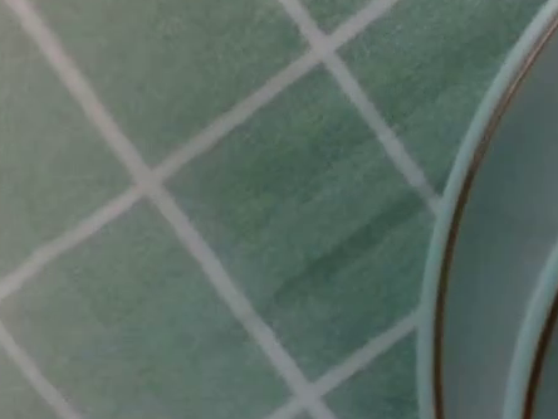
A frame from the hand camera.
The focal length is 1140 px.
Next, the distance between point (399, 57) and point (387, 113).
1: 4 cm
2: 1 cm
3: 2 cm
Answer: 2: 1 cm
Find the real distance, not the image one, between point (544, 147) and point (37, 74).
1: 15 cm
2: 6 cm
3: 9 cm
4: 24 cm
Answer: 3: 9 cm
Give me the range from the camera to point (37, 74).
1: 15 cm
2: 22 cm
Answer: 2: 22 cm
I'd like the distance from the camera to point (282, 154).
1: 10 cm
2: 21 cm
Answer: 2: 21 cm
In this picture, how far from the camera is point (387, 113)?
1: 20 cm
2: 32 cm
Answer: 1: 20 cm
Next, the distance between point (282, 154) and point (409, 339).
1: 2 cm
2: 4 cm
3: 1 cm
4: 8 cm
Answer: 2: 4 cm
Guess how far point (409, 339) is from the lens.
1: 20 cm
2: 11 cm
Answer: 1: 20 cm
